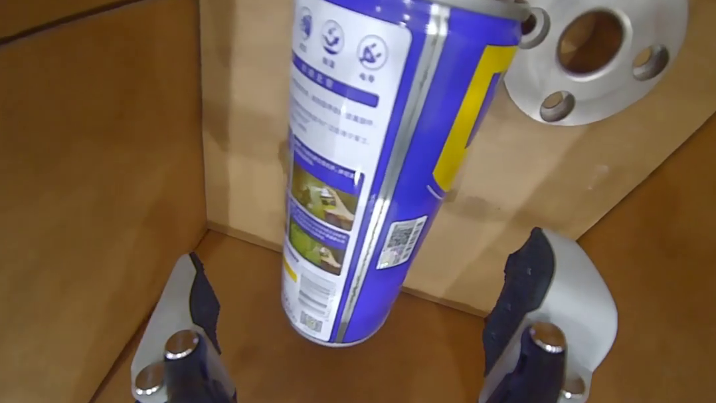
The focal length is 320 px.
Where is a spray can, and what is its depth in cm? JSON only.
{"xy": [407, 15], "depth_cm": 6.4}
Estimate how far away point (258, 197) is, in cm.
18.9
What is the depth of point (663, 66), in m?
0.096
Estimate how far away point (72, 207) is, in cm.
9.7
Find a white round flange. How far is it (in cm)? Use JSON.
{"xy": [649, 3], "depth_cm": 8.5}
